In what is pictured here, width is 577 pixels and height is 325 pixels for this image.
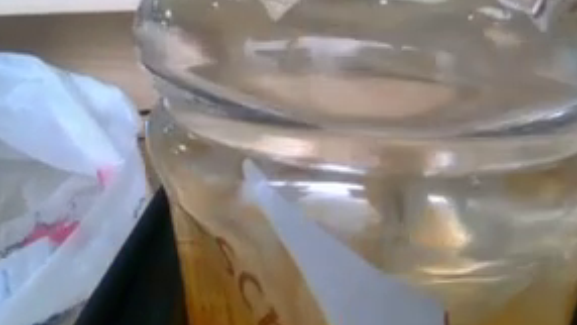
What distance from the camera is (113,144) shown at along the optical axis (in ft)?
1.646

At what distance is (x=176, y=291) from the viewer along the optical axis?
95mm

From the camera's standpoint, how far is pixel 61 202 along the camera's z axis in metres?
0.564

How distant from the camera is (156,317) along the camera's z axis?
90mm

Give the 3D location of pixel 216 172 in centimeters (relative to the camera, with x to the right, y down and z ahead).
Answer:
(-0.9, 0.1, 8.2)

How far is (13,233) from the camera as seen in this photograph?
0.558 m

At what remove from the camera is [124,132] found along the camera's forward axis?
1.644 ft

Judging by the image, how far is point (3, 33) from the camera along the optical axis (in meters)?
0.767

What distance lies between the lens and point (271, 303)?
0.079 m

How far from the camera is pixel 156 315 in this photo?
0.091 metres

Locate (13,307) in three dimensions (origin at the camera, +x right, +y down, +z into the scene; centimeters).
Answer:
(-16.3, 8.7, 39.0)

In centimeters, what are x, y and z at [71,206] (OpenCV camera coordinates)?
(-18.1, 3.8, 55.5)
